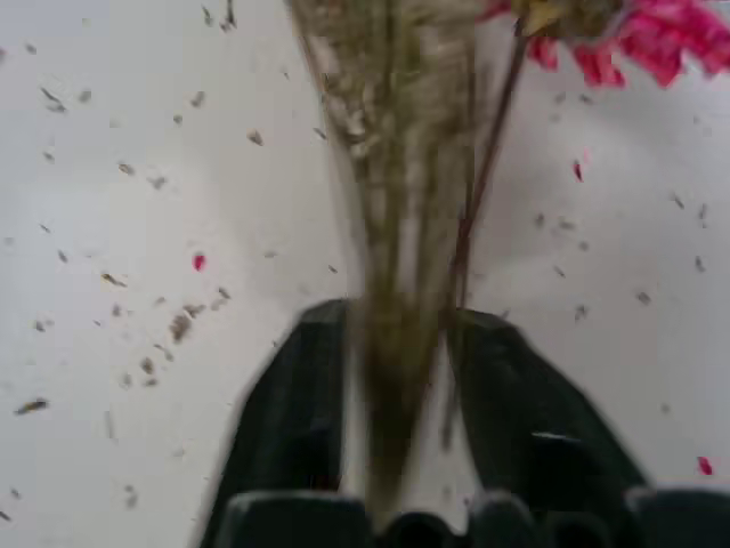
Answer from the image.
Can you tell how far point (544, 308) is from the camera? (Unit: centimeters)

11.5 centimeters

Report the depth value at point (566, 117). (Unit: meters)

0.117 meters

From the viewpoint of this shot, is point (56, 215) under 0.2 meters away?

Yes

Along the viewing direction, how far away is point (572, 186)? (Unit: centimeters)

11.8 centimeters

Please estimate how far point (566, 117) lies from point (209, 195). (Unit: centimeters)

9.3 centimeters

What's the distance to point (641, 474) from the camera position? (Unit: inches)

2.7 inches

